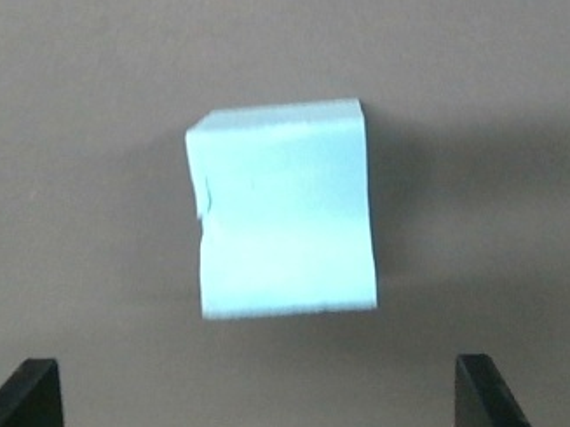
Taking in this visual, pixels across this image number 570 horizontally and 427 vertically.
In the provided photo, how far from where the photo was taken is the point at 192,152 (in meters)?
0.216

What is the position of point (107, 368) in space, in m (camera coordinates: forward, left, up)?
(0.298, 0.076, -0.065)

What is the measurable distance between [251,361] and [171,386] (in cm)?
3.7

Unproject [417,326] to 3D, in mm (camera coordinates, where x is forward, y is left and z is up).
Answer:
(284, -55, -46)

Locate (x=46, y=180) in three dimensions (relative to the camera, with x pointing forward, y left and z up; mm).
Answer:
(278, 97, 14)

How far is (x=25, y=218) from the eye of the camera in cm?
28.3

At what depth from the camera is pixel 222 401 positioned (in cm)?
29.9

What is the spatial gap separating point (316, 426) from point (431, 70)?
158 mm

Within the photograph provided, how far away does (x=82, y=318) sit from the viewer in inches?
11.52

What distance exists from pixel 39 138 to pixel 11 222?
38 millimetres

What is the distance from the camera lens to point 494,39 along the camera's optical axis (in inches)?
9.90

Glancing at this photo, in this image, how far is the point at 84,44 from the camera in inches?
10.31

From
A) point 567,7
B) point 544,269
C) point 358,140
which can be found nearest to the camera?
point 358,140

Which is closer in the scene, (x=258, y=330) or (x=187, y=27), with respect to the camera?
(x=187, y=27)

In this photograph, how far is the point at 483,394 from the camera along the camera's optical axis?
0.132 metres

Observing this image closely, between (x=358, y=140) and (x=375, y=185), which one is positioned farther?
(x=375, y=185)

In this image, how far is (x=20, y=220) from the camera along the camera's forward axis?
11.14 inches

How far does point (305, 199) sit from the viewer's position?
21.5 centimetres

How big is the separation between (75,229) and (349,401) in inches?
5.34

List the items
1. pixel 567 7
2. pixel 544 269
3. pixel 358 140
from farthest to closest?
pixel 544 269 → pixel 567 7 → pixel 358 140

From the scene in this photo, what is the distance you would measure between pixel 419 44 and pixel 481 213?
0.237 feet

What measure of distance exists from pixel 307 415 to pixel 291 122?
0.464 feet

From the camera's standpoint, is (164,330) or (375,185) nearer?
(375,185)
